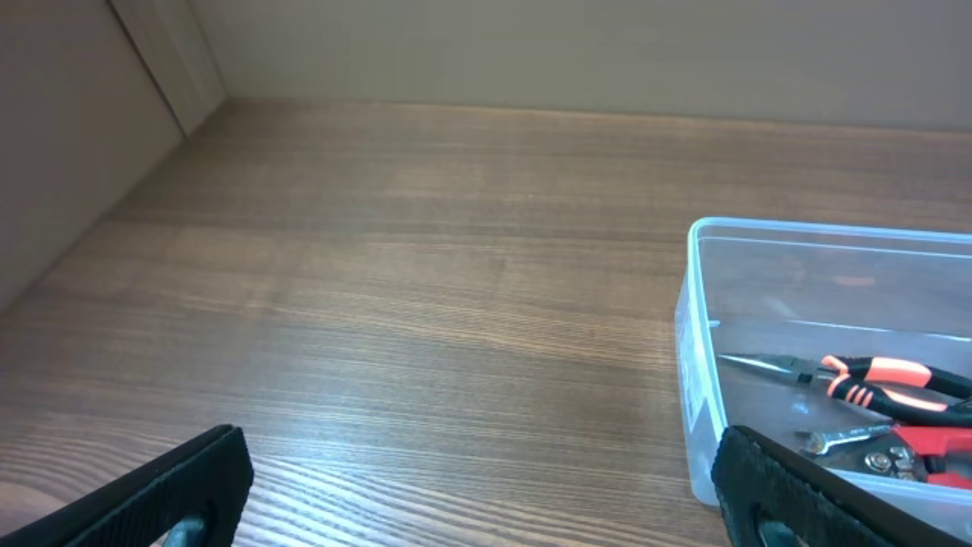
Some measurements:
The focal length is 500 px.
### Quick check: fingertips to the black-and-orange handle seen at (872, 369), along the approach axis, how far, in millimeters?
Roughly 226 mm ahead of the tips.

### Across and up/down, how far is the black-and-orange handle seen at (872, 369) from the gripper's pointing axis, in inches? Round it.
You'd move 11 in right and 6 in down.

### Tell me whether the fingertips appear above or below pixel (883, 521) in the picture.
The fingertips appear above pixel (883, 521) in the picture.

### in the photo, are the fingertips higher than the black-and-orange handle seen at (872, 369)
No.

